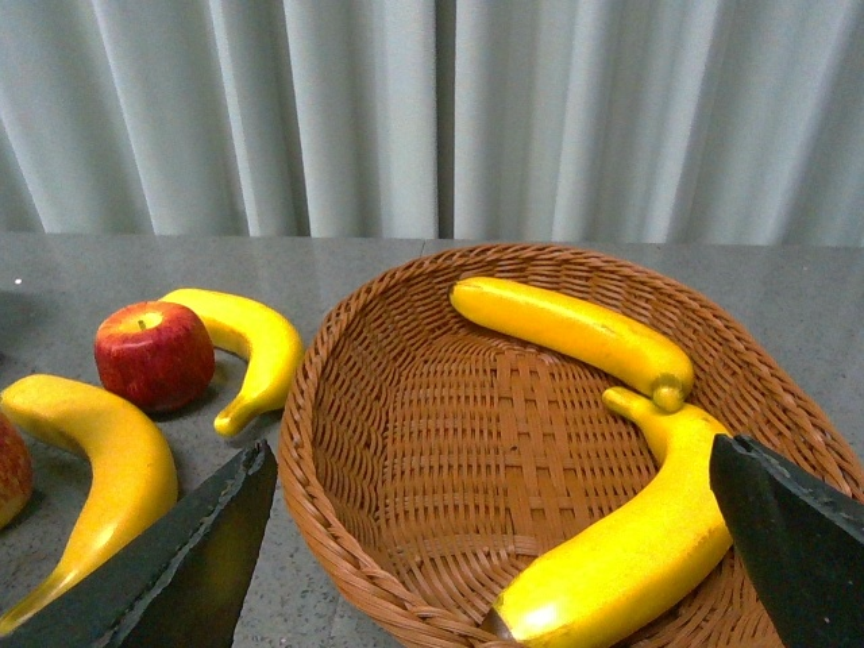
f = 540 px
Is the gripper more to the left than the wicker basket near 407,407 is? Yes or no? no
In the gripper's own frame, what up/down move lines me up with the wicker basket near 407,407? down: 0.147 m
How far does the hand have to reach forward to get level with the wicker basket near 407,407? 0.201 m
